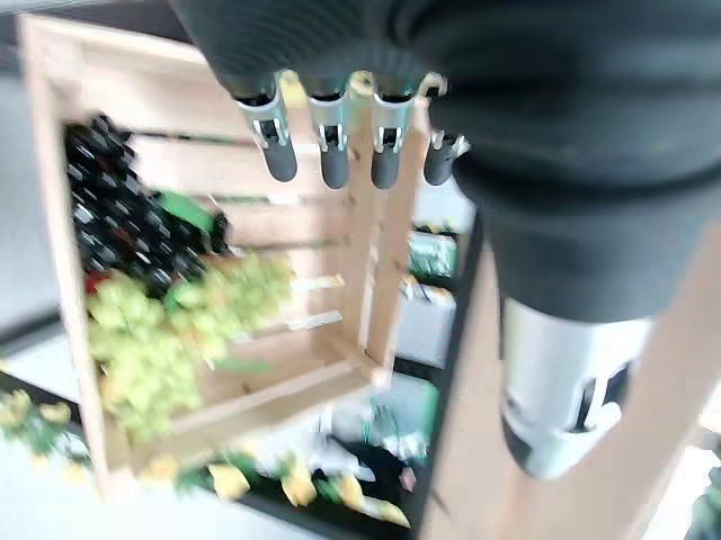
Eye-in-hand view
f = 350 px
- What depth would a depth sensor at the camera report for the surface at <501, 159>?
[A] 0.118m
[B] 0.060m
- B
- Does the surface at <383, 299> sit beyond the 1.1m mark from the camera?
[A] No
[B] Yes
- A
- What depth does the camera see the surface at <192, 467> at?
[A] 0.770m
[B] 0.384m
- B
